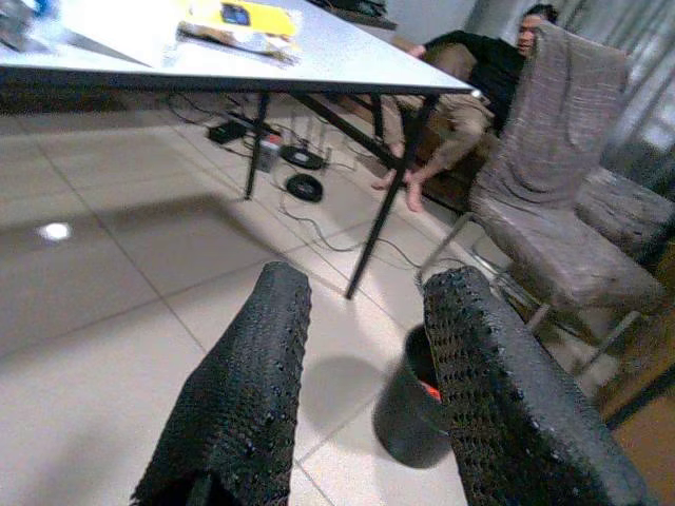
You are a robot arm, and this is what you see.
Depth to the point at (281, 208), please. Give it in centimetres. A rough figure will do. 156 centimeters.
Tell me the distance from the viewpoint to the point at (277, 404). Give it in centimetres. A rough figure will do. 6 centimeters.
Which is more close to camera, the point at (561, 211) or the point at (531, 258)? The point at (531, 258).
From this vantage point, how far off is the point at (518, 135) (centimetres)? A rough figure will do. 113 centimeters.
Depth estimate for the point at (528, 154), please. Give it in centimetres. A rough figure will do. 116 centimeters.
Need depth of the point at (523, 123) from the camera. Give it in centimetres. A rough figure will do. 112 centimeters.
